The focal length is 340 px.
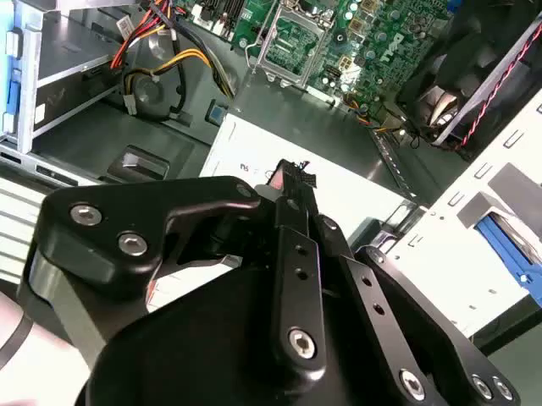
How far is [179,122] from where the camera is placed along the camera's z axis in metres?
0.35

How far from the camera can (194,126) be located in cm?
35.6

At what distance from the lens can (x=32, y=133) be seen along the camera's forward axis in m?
0.20

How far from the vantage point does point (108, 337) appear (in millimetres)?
63

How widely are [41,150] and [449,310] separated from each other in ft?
1.82

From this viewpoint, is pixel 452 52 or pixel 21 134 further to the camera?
pixel 452 52

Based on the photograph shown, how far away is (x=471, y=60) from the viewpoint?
20.2 centimetres

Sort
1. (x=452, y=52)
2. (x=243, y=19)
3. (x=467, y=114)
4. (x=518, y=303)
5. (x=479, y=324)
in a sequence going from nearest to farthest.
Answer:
(x=467, y=114)
(x=452, y=52)
(x=243, y=19)
(x=479, y=324)
(x=518, y=303)

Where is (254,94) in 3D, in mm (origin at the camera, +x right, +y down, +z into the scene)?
(-11, -79, 248)

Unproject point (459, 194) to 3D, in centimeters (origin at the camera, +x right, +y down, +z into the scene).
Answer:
(11.4, -0.4, 20.0)

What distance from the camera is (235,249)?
4.45 inches

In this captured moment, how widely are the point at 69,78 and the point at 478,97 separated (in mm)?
262

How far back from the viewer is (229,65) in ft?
1.06

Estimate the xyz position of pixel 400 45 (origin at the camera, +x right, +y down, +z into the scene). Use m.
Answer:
(0.116, -0.139, 0.296)

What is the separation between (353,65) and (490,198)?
8.69 inches

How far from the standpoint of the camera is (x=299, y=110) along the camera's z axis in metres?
0.27

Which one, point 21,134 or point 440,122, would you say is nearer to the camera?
point 21,134

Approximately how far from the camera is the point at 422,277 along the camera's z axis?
1.553 ft

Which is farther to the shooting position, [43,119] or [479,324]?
[479,324]

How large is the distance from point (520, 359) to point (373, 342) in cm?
215.3

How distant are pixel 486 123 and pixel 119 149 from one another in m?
0.27

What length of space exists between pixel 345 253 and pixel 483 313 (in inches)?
20.52

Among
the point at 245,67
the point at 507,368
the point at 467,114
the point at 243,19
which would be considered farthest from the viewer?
the point at 507,368
